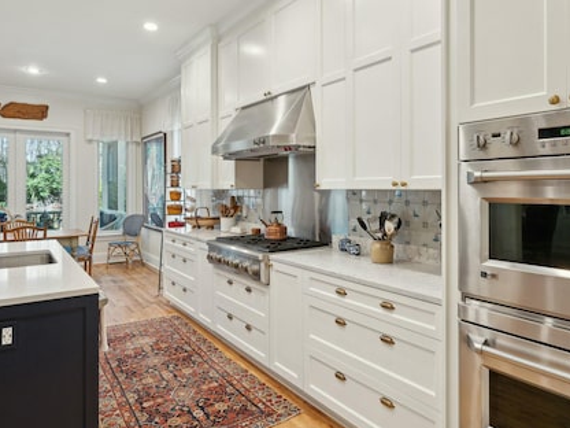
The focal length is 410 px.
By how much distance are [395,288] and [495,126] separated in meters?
0.86

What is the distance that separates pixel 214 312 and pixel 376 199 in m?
1.75

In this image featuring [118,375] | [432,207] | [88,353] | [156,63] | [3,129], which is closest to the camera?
[88,353]

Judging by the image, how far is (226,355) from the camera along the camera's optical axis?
3349 mm

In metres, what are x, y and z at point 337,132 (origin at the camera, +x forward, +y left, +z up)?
(2.67, -0.35, 0.54)

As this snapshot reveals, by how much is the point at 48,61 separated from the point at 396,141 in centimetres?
473

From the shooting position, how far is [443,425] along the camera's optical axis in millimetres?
1762

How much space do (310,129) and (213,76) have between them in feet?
5.62

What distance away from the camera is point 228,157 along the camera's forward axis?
149 inches

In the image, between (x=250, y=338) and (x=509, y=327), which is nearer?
(x=509, y=327)

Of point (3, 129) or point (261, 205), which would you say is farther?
point (3, 129)

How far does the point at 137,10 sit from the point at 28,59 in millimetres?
2299

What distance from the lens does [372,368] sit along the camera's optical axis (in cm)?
213

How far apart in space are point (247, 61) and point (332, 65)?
1.19 m

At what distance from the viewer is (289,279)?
2672mm

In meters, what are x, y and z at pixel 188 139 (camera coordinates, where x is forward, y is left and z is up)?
(4.67, 1.12, 0.88)

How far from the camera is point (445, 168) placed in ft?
5.25

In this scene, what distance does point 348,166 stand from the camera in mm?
2589

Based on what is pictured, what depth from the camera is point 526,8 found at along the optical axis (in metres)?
1.33

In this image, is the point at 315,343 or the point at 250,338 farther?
the point at 250,338

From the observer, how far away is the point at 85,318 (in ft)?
6.35

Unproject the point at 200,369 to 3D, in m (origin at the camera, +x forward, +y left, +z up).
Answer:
(3.09, 0.62, -1.13)

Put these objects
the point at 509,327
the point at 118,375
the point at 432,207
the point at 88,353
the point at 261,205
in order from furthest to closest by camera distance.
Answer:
the point at 261,205 > the point at 118,375 > the point at 432,207 > the point at 88,353 > the point at 509,327
